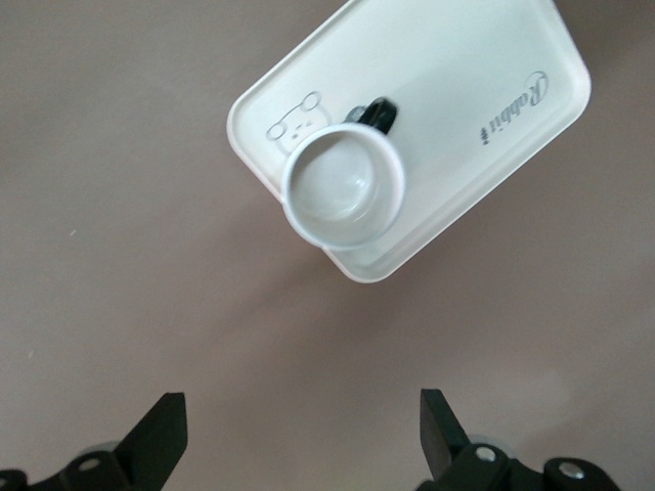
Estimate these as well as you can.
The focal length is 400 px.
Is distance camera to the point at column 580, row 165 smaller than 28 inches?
Yep.
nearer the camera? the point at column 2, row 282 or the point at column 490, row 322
The point at column 2, row 282.
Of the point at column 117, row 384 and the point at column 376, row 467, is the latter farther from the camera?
Yep.
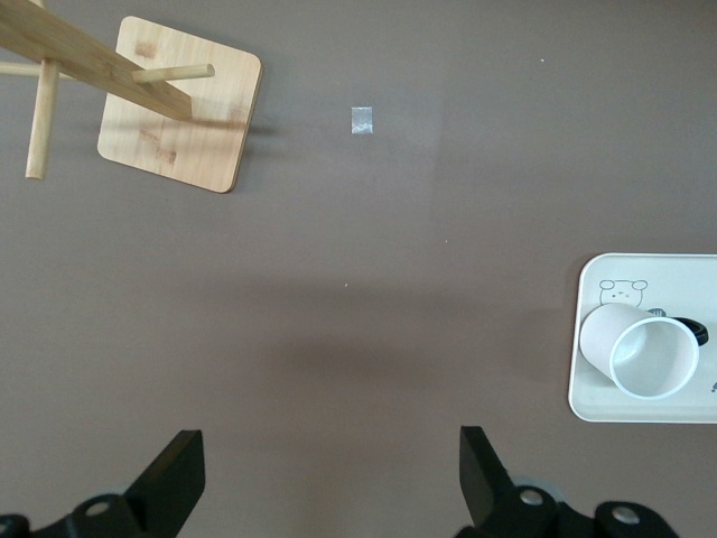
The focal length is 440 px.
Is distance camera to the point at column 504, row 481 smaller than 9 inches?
Yep.
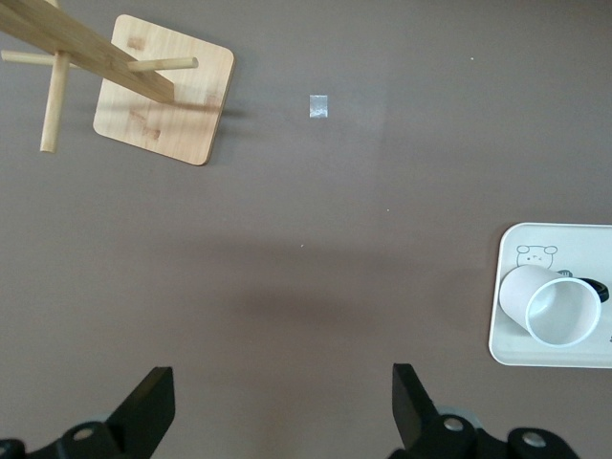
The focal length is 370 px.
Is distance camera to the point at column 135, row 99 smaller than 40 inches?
Yep.
